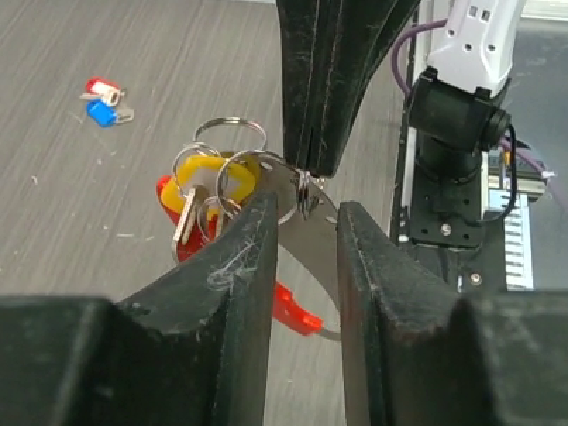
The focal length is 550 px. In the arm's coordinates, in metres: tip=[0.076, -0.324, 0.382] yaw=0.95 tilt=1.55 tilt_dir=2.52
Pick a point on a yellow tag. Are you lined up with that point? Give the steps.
Yellow tag: at (198, 169)
Where the gripper would land if lowered vertically: (305, 206)
Offset right in the image ≈ -0.032 m
Offset up in the image ≈ 0.016 m
Image right, in the arm's axes = (cos(yaw), sin(yaw)) = (cos(0.95), sin(0.95)) = (0.582, 0.813)
Image up, in the arm's axes = (-sin(yaw), cos(yaw)) = (-0.813, 0.582)
Move = offset right × image right + offset up × image up = -0.032 × (0.582, 0.813) + 0.016 × (-0.813, 0.582) = (-0.032, -0.017) m
Target = tip + move = (0.076, -0.324) + (-0.032, -0.017) = (0.044, -0.341) m
Distance to move = √((-0.032)² + (-0.017)²) = 0.036 m
Lined up (within 0.02 m)? 0.036 ≥ 0.02, so no
